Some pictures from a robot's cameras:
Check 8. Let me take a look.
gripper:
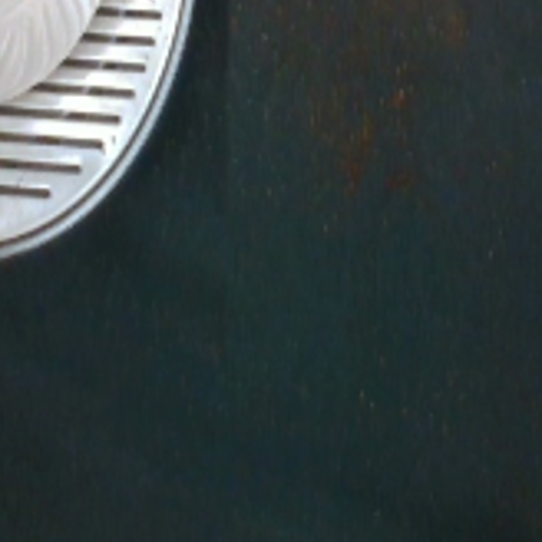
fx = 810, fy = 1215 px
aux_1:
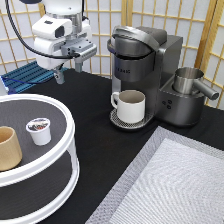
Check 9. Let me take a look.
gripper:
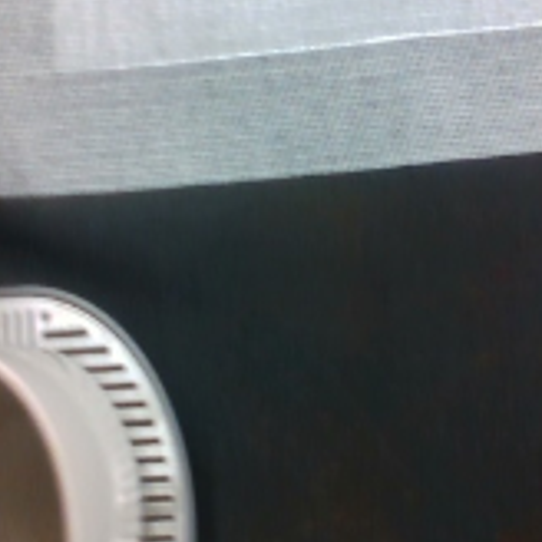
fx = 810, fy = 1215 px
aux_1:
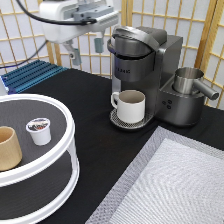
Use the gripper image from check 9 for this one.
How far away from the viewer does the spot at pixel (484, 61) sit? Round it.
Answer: Around 40 cm.
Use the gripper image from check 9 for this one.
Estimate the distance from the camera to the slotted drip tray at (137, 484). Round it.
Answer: Around 36 cm.
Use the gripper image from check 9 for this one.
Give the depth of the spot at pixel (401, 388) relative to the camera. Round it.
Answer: Around 39 cm.
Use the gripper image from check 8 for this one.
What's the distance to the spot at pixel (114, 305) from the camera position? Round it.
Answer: Around 29 cm.
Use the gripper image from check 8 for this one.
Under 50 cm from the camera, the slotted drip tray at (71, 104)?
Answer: Yes.
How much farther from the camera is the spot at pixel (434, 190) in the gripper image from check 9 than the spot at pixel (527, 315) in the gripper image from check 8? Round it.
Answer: 11 cm.
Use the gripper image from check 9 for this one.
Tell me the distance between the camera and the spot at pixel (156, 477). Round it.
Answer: Around 37 cm.
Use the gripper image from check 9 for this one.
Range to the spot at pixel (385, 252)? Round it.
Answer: Around 39 cm.
